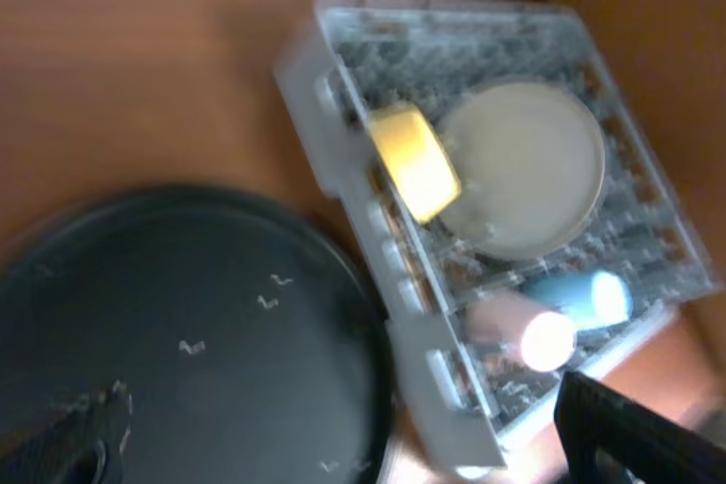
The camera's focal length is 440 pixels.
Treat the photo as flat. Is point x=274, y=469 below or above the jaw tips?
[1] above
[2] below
[2]
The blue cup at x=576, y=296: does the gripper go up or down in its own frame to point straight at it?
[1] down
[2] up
[1]
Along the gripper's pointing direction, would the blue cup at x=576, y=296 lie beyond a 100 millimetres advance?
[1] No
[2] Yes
[2]
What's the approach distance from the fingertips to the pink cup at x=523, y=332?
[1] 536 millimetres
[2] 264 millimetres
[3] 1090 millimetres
[2]
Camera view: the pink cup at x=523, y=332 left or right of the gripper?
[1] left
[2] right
[2]
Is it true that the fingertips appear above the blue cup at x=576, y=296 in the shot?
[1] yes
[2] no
[2]
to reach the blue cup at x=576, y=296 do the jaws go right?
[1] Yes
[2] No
[1]
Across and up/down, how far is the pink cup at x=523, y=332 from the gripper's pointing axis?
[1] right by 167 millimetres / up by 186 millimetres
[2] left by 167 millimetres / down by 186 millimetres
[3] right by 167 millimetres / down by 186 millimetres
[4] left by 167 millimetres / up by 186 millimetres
[3]
